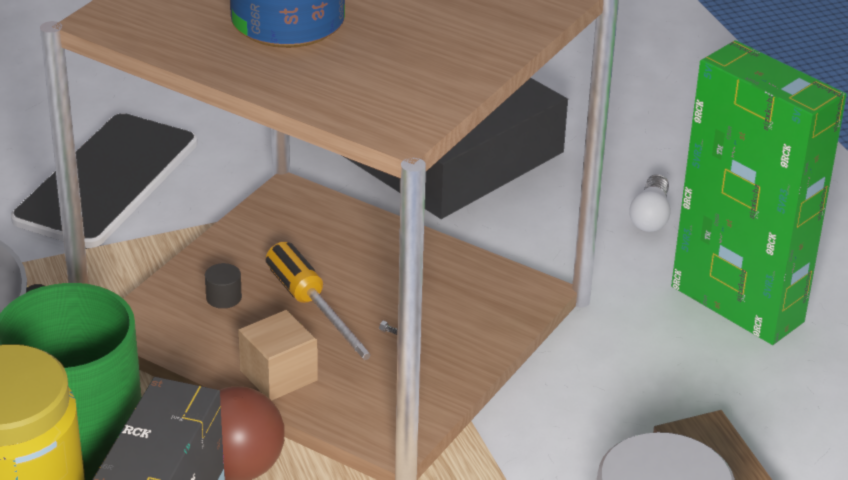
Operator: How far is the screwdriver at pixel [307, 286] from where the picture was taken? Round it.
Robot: Estimated at 1.3 m.
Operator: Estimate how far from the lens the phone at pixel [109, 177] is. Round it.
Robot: 1.4 m from the camera.
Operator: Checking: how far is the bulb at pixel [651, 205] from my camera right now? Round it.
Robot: 1.4 m or so.
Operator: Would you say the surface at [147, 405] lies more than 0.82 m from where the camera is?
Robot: Yes.
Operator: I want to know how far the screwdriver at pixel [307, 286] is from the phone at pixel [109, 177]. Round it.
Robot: Best guess: 0.2 m.
